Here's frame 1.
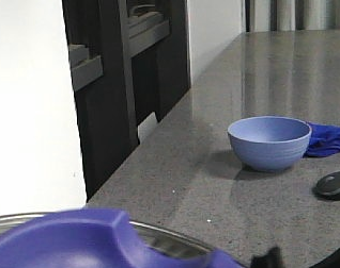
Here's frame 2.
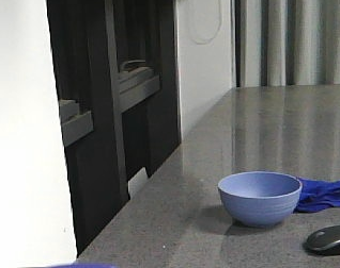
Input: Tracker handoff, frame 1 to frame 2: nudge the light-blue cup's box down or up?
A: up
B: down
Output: B
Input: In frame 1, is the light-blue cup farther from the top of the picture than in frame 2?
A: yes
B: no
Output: B
